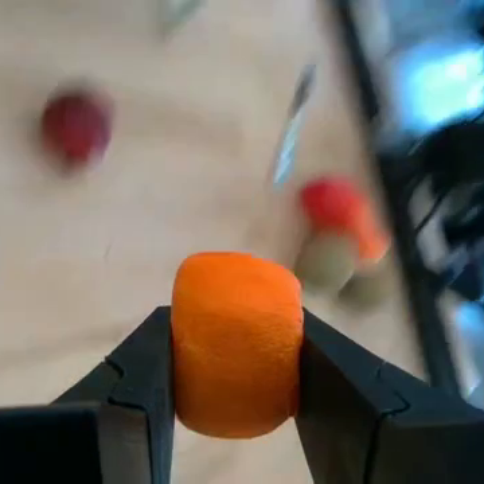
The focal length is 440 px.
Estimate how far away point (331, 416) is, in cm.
7.5
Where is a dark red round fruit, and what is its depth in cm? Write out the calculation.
Location: (77, 116)
Edges: (76, 89), (76, 164)
Span in the image = 164 - 89 = 75 px
Real span ≈ 4.9 cm
Depth = focal length * real span / span in the image = 440 * 4.9 / 75 = 28.7 cm
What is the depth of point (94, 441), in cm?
3.9
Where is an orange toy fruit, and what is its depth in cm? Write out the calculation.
Location: (235, 293)
Edges: (237, 253), (237, 437)
Span in the image = 437 - 253 = 184 px
Real span ≈ 3.8 cm
Depth = focal length * real span / span in the image = 440 * 3.8 / 184 = 9.1 cm
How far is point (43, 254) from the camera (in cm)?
29.2
